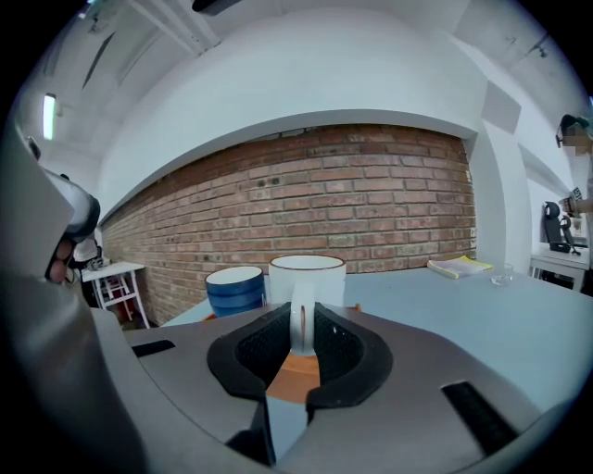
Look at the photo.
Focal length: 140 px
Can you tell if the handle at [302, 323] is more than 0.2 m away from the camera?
No.
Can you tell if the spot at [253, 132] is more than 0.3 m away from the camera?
Yes.
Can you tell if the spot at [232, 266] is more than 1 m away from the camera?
No.
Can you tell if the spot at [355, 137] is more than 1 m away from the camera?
No.
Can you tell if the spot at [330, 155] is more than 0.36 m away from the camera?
Yes.
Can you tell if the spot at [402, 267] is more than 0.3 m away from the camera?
Yes.
